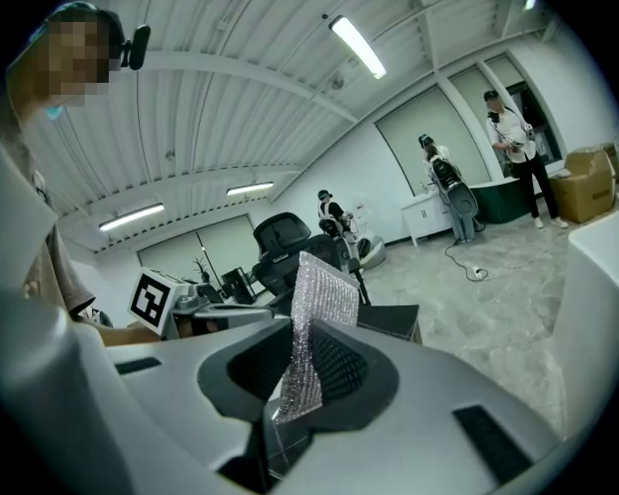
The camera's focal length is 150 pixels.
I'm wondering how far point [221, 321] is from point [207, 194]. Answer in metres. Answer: 3.95 meters
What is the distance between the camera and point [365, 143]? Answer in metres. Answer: 2.81 meters
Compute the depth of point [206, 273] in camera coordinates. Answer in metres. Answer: 3.52 meters
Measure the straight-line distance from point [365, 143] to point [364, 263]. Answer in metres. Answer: 2.59 meters
